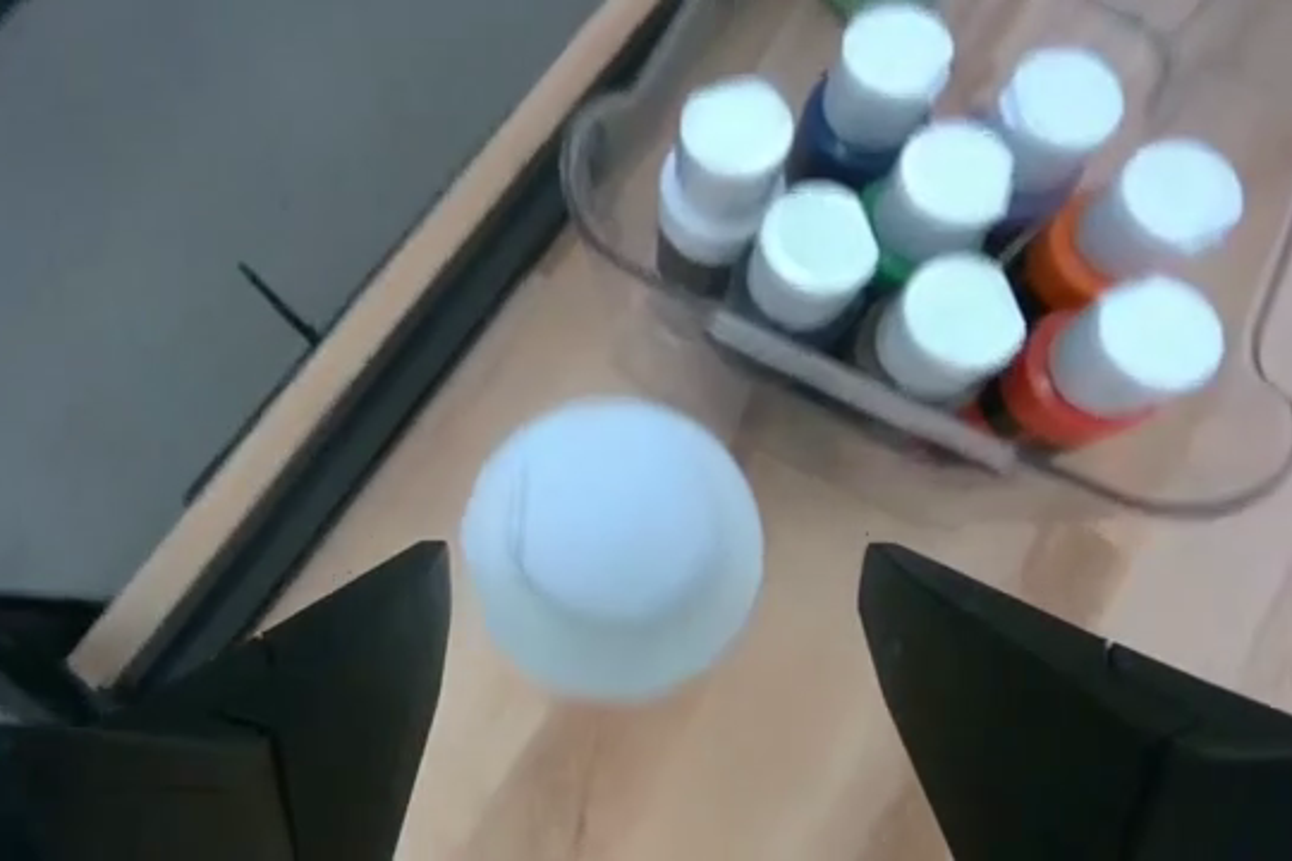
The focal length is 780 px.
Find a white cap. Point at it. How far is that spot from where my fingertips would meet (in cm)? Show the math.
Where the fingertips would meet: at (677, 575), depth ≈ 11.0 cm
White cap: at (1135, 357), depth ≈ 16.3 cm
Forward = object depth - fingertip depth = 16.3 - 11.0 = 5.3 cm
Right of the fingertips ≈ 10.2 cm
Down from the fingertips ≈ -3.6 cm
Straight-line distance = √(forward² + right² + down²) = √(5.3² + 10.2² + (-3.6)²) = 12.0 cm
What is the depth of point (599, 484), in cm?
9.8
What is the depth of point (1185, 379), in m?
0.162
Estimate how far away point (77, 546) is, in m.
1.073
